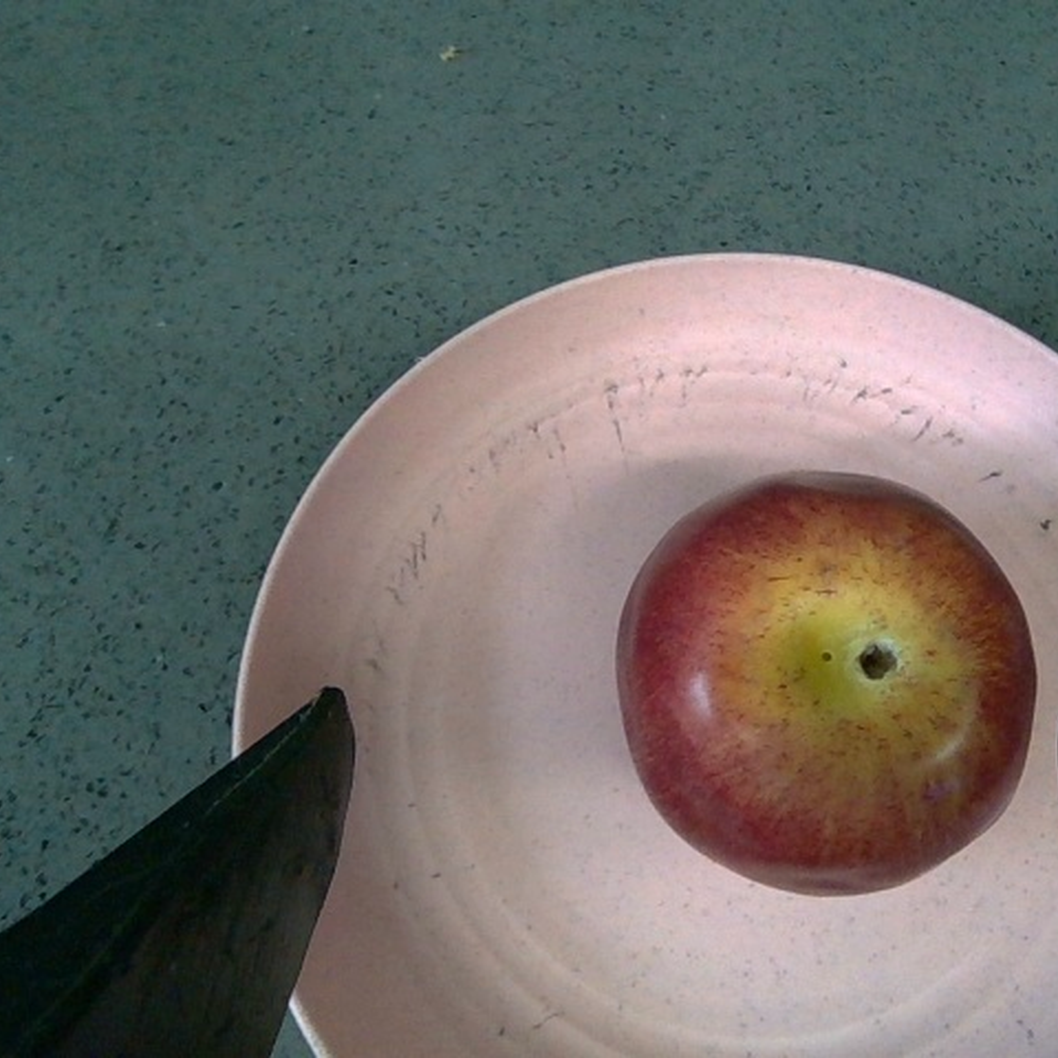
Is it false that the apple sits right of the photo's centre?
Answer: No.
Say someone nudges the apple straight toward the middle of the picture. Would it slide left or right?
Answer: Left.
